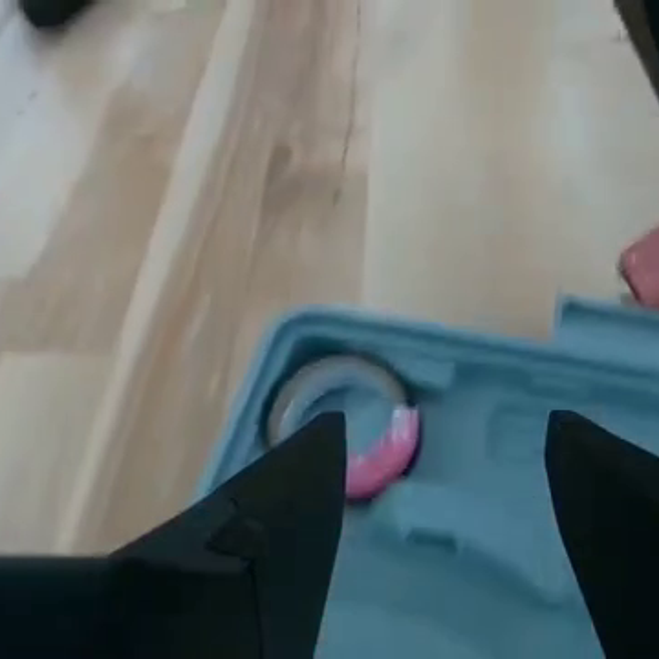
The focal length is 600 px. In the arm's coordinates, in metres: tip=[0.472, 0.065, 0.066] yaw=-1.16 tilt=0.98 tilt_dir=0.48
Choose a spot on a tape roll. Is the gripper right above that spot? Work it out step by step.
Tape roll: at (387, 458)
Where the gripper would land: (451, 522)
Offset right in the image ≈ -0.016 m
Offset up in the image ≈ 0.017 m
Image right, in the arm's axes = (cos(yaw), sin(yaw)) = (cos(-1.16), sin(-1.16)) = (0.399, -0.917)
Image up, in the arm's axes = (-sin(yaw), cos(yaw)) = (0.917, 0.399)
Move = offset right · image right + offset up · image up = -0.016 · (0.399, -0.917) + 0.017 · (0.917, 0.399) = (0.009, 0.021) m
New position = tip + move = (0.472, 0.065) + (0.009, 0.021) = (0.481, 0.086) m
Length of the move = √(0.009² + 0.021²) = 0.023 m
Lined up (within 0.02 m)? 0.023 ≥ 0.02, so no
